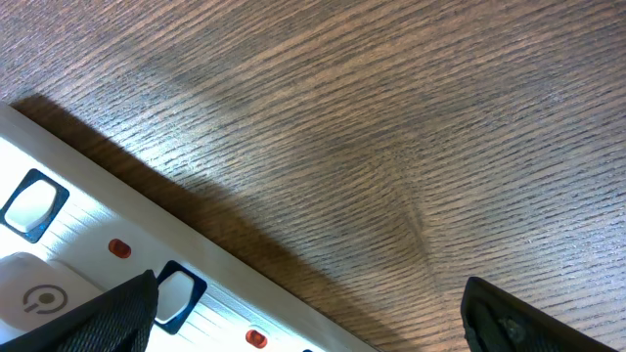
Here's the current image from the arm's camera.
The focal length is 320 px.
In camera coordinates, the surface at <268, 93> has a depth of 10.5 cm.
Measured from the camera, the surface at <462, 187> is 10.4 cm away.
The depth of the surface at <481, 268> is 11.0 cm.
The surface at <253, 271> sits 11.9 cm from the camera.
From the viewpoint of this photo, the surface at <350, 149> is 10.6 cm away.
